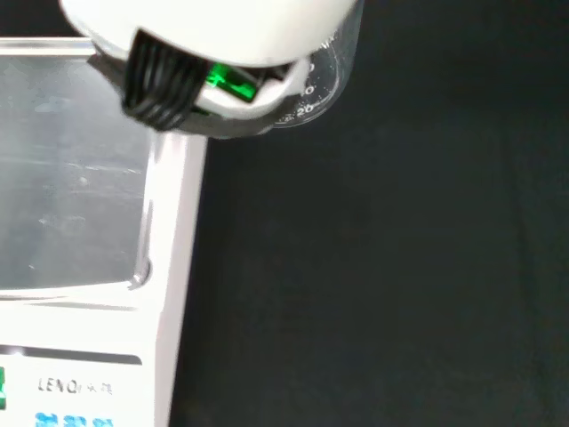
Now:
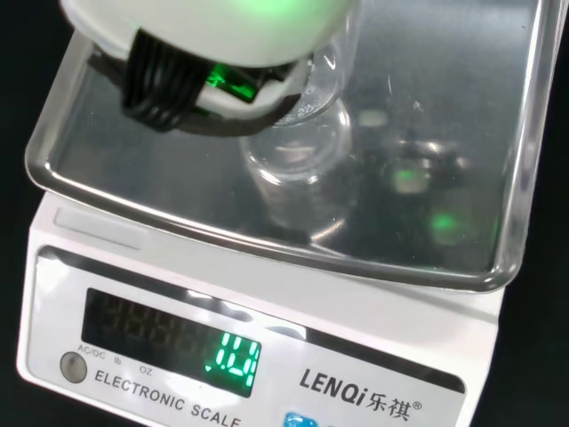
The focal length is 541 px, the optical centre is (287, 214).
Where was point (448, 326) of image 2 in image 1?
[125, 322]
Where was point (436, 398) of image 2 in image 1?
[127, 373]
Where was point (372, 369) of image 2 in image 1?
[81, 365]
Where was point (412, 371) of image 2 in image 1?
[107, 359]
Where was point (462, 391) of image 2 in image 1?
[141, 364]
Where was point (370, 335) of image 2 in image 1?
[74, 342]
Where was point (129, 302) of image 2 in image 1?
out of view
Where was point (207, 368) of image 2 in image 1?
out of view
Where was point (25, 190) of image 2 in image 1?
out of view
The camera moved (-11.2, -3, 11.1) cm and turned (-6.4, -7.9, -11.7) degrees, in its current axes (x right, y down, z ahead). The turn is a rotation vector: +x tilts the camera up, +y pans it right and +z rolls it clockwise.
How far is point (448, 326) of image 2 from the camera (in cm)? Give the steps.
Match in image 1: (125, 322)
Lens distortion: small
Without the rotation = (125, 322) rotated by (6.4, 7.9, 11.7) degrees = (193, 232)
Parallax in x = 193 − 448 = -255 px
Pixels from centre = 193 − 287 = -94 px
Depth = (focal length × move right − pixels from centre × move ahead) ÷ parallax = (541 × (-11.2) − (-94) × 11.1) ÷ (-255) = (-6059.2 − (-1043.4)) ÷ (-255) = -5015.8 ÷ (-255) = 19.7 cm
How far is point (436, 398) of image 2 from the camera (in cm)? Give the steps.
Match in image 1: (127, 373)
Lens distortion: small
Without the rotation = (127, 373) rotated by (6.4, 7.9, 11.7) degrees = (187, 279)
Parallax in x = 187 − 436 = -249 px
Pixels from centre = 187 − 287 = -100 px
Depth = (focal length × move right − pixels from centre × move ahead) ÷ parallax = (541 × (-11.2) − (-100) × 11.1) ÷ (-249) = (-6059.2 − (-1110)) ÷ (-249) = -4949.2 ÷ (-249) = 19.9 cm
